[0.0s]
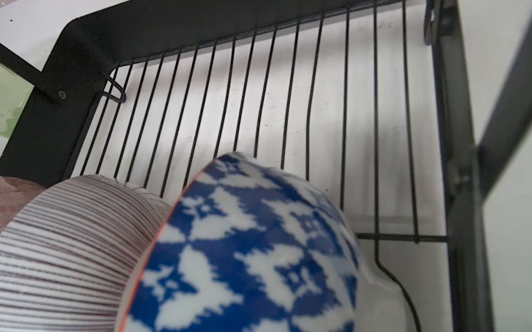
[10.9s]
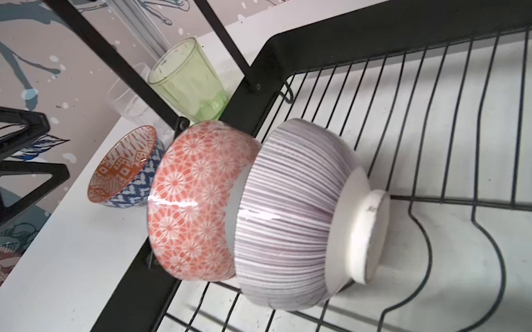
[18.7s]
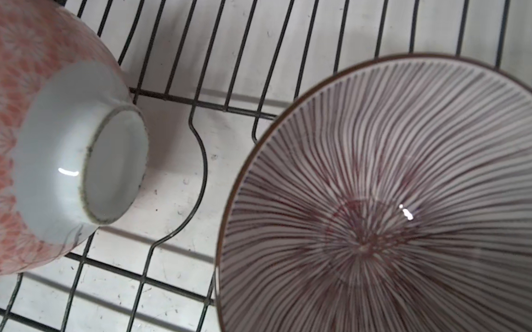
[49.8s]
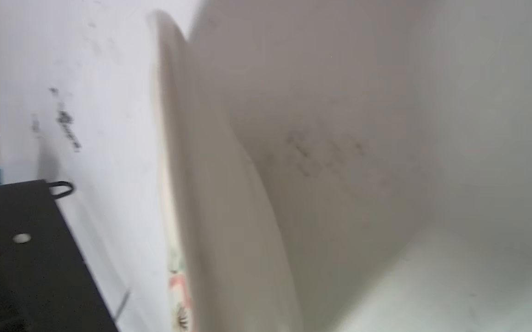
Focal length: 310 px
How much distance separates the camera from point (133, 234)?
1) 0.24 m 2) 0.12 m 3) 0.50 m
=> 1)
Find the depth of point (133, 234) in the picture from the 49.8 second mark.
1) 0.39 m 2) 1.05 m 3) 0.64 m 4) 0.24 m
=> 4)
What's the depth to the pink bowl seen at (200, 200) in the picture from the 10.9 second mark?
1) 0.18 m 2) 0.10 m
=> 1)
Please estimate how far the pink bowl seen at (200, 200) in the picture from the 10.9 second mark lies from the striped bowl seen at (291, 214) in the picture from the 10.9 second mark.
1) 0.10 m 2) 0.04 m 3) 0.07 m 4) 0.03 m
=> 3)
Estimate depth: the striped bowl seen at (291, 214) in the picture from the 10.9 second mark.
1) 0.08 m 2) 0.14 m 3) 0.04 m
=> 2)
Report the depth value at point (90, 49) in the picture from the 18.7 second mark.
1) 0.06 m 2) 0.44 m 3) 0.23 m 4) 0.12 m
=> 4)
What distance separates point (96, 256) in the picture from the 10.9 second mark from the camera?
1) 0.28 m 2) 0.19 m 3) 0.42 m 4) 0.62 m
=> 3)
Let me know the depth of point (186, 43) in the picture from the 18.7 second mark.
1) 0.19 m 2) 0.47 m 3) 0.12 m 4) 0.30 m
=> 1)
